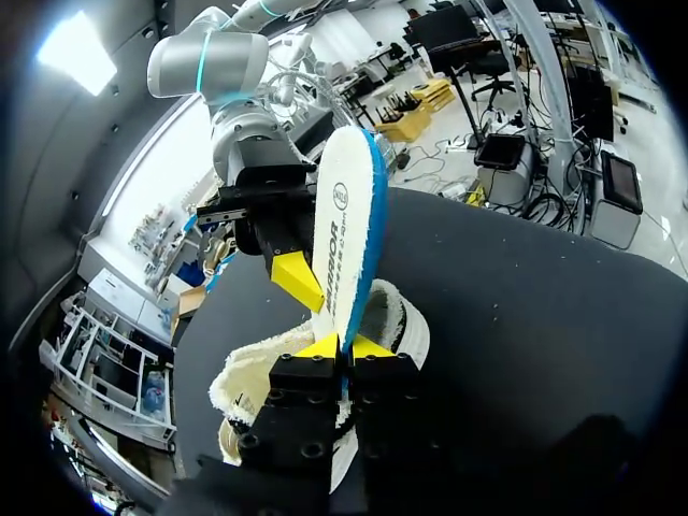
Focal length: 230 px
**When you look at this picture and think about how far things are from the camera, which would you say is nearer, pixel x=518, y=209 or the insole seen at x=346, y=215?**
the insole seen at x=346, y=215

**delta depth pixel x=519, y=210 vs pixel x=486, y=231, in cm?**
59.3 cm

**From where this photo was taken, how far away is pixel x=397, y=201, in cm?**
29.1 cm

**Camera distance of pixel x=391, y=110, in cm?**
192.8 cm

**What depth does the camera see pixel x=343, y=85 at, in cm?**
179.7 cm

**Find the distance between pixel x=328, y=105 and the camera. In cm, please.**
157.1 cm

